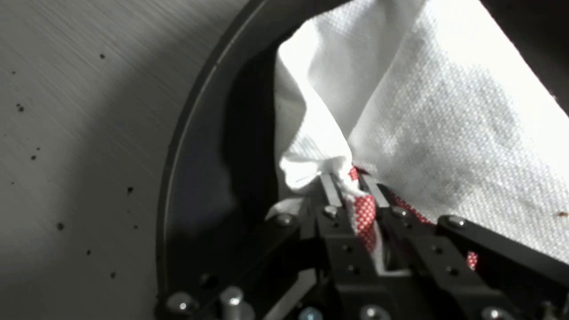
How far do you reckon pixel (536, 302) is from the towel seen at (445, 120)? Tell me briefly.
The segment joining pixel (536, 302) and the towel seen at (445, 120) has a length of 8.0 cm.
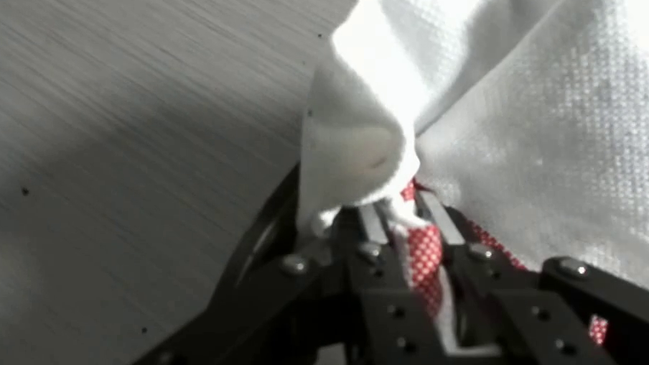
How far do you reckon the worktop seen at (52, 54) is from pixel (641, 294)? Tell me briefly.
The segment joining the worktop seen at (52, 54) and pixel (641, 294) has a length of 24.4 cm.
